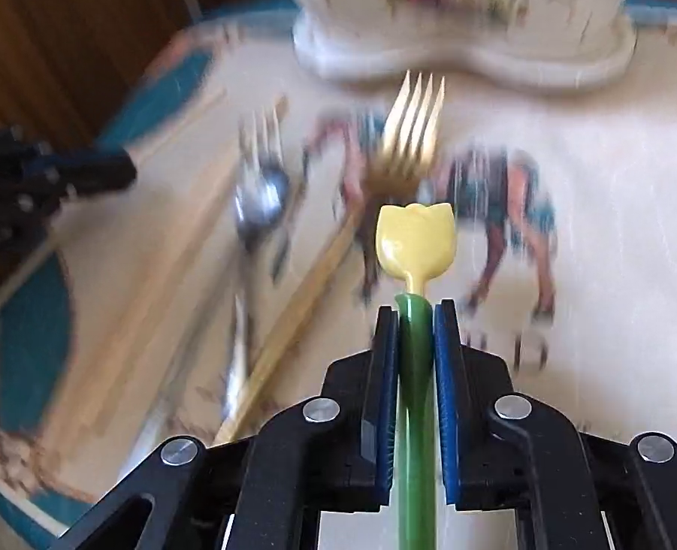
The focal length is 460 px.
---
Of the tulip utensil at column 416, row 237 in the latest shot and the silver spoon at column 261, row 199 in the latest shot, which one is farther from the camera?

The silver spoon.

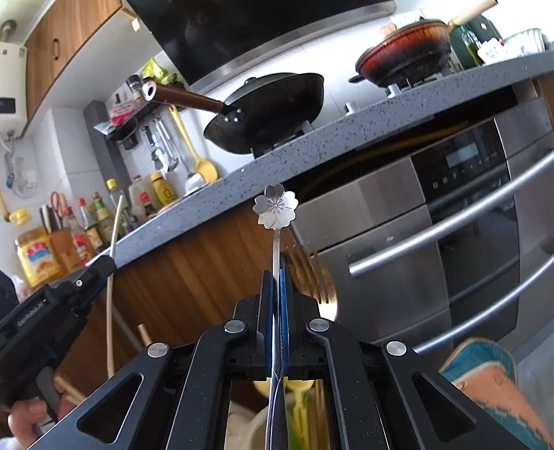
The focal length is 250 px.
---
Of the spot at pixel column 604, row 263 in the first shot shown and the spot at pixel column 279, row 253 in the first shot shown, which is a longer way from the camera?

The spot at pixel column 279, row 253 in the first shot shown.

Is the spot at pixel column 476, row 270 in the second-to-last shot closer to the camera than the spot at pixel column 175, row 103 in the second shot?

Yep.

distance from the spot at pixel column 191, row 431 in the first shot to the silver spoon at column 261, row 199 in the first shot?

0.107 metres.

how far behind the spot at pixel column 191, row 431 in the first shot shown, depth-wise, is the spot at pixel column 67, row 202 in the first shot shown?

0.087 metres.

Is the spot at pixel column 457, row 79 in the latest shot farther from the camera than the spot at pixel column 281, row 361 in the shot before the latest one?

Yep.

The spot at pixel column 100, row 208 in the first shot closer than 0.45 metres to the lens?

Yep.

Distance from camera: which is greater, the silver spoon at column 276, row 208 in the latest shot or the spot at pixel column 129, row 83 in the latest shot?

The spot at pixel column 129, row 83 in the latest shot.

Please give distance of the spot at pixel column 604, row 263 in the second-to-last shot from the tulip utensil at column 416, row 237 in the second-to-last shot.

0.075 metres.

